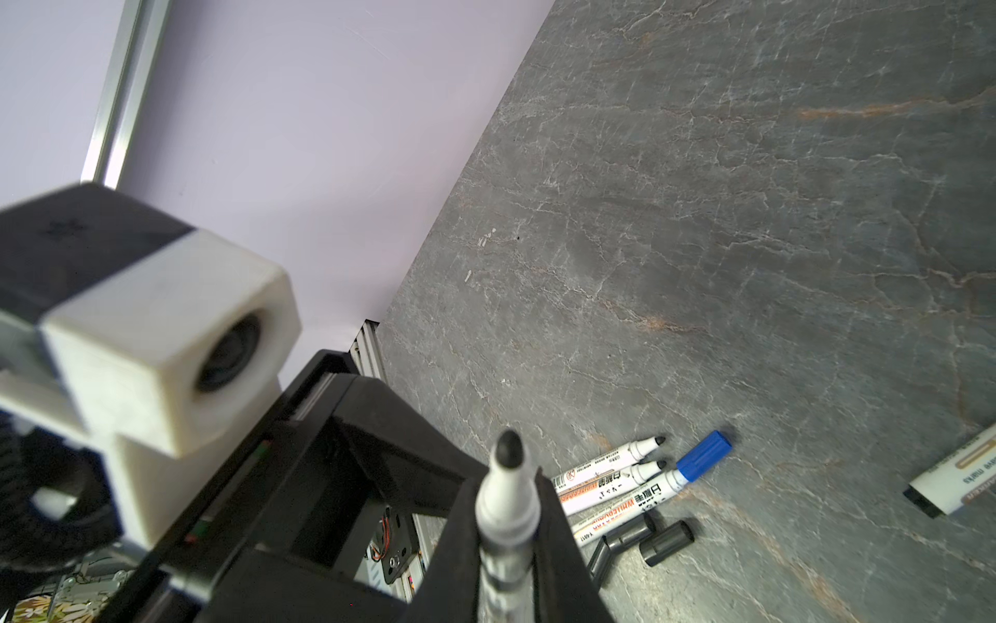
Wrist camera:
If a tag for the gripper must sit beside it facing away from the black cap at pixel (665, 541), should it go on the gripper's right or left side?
left

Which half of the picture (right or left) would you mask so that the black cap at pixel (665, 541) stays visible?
left

